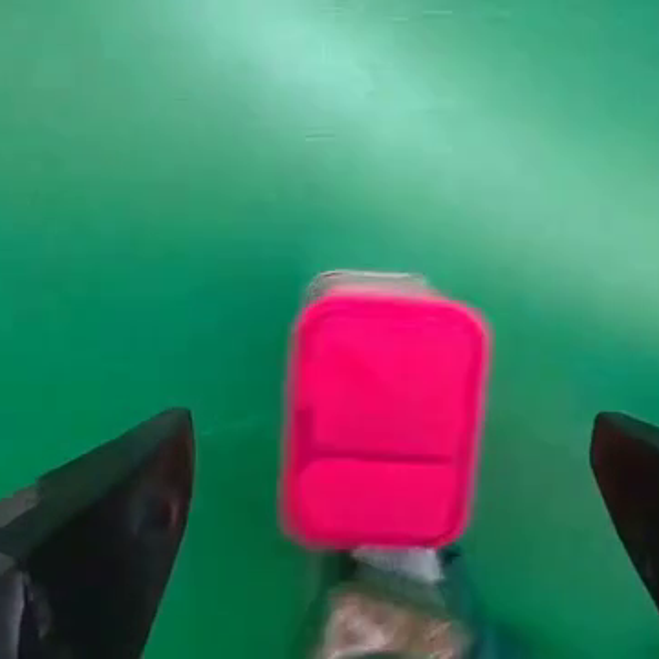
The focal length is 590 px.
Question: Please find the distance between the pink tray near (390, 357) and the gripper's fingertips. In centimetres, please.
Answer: Close to 4.0 cm.

